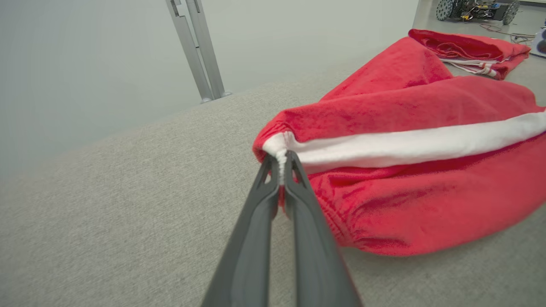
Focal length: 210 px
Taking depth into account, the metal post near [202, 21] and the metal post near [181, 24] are 5.5 cm apart.
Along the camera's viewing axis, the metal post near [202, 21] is 54.9 cm out.
